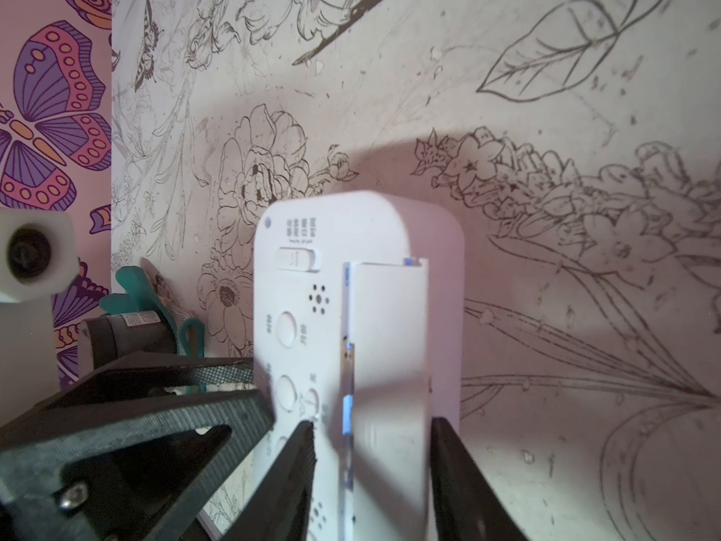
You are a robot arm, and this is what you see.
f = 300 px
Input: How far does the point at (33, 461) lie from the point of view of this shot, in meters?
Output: About 0.094 meters.
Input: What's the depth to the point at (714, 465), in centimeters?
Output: Roughly 7.8 centimeters from the viewpoint.
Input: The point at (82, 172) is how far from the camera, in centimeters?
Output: About 47.7 centimeters from the camera.
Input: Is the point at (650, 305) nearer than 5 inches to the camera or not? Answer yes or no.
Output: Yes
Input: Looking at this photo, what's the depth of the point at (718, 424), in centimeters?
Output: Approximately 7.7 centimeters.
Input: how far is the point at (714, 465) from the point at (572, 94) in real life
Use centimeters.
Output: Approximately 10.5 centimeters.
